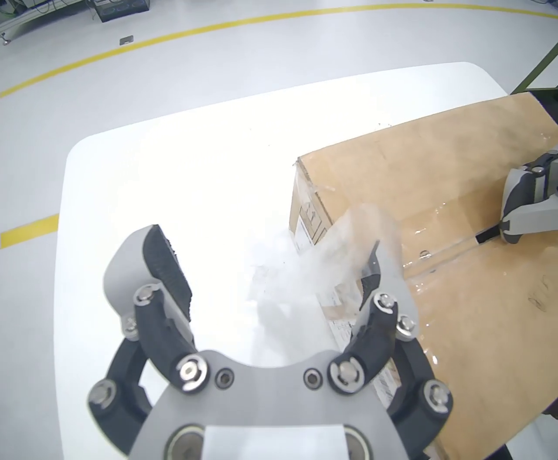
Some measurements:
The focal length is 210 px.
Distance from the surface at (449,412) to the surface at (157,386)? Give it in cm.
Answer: Approximately 32.0 cm
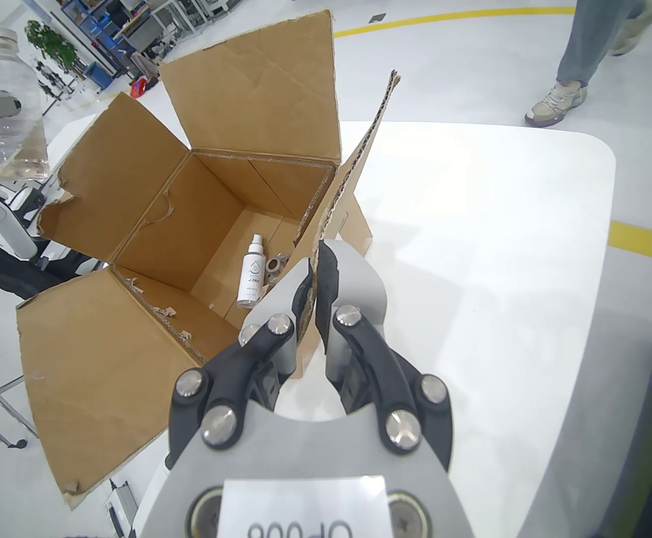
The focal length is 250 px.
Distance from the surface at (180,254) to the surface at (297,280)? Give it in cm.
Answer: Approximately 38.2 cm
